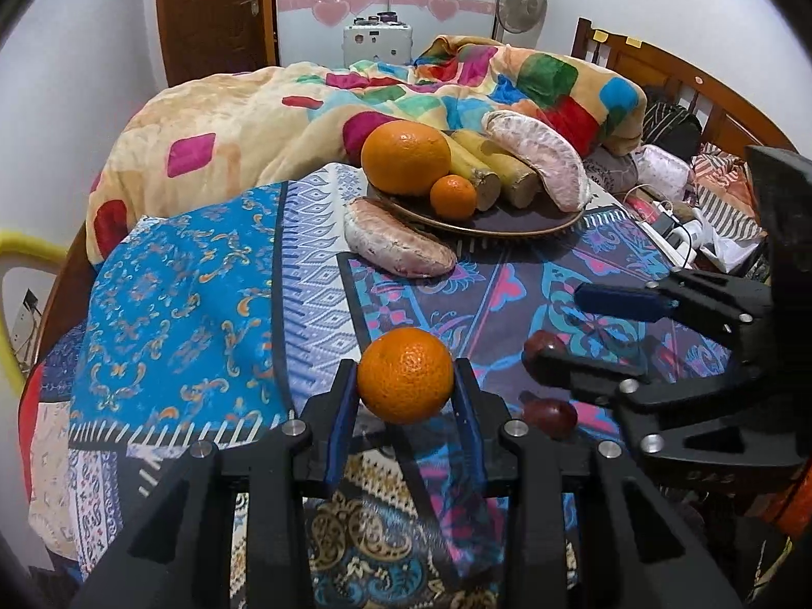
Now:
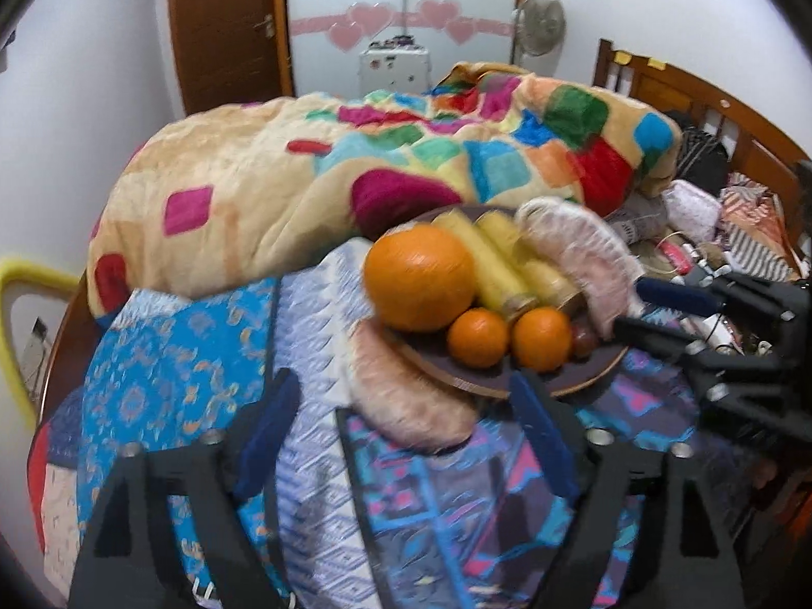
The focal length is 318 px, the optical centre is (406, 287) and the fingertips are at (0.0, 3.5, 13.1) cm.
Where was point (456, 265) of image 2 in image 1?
[434, 139]
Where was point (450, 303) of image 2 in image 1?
[431, 166]
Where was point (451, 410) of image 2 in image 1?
[435, 245]
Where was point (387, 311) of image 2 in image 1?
[380, 179]
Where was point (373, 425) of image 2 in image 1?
[370, 261]
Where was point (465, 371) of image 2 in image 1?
[445, 222]
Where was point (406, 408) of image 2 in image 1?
[397, 237]
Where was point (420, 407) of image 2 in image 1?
[409, 238]
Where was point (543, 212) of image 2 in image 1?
[503, 117]
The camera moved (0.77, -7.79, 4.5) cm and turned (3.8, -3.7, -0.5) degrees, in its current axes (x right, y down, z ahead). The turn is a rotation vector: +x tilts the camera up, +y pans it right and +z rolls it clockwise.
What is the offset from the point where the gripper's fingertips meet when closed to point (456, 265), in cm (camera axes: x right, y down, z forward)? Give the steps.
Same point in image 1: (434, 139)
Lens distortion: too large to triangulate
Depth by eye: about 16.9 cm
Right of the camera = (x - centre x) * depth / focal length = (456 - 406) * 16.9 / 318 = 2.7 cm
Down from the camera = (y - centre y) * depth / focal length = (265 - 287) * 16.9 / 318 = -1.2 cm
From the fingertips = (right, down, depth) - fingertips = (2.7, -1.2, 16.9) - (0.0, 3.5, 13.1) = (2.7, -4.7, 3.8) cm
Would closing now pinch that exact spot? no
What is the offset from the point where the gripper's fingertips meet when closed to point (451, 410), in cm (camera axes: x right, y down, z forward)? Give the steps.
Same point in image 1: (435, 245)
Lens distortion: small
Without the rotation = (435, 245) rotated by (-3.8, 3.7, 0.5) degrees = (456, 266)
Shift in y = 266 - 410 = -144 px
Pixels from centre = 266 - 287 = -21 px
Depth = (focal length * move down - pixels from centre * move ahead) / shift = (318 * (-7.79) - (-21) * 4.5) / (-144) = (-2477.22 - (-94.5)) / (-144) = -2382.72 / (-144) = 16.5 cm
Right of the camera: about 2.5 cm
Down from the camera: about 6.8 cm
From the fingertips = (right, down, depth) - fingertips = (2.5, 6.8, 16.5) - (0.0, 3.5, 13.1) = (2.5, 3.3, 3.4) cm
Would closing now pinch that exact spot? no
